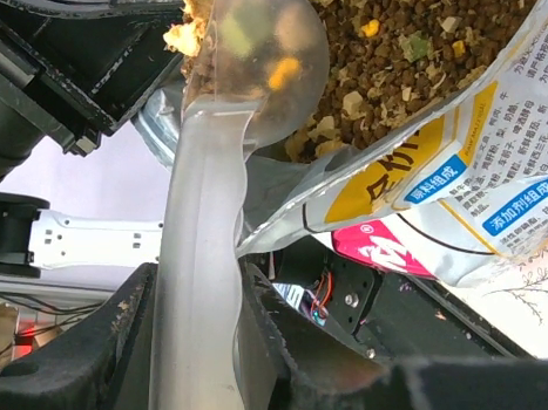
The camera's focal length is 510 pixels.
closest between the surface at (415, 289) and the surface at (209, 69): The surface at (209, 69).
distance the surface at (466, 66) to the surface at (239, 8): 18.2 cm.
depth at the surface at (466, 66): 30.4 cm.
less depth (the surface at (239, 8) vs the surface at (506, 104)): The surface at (239, 8).
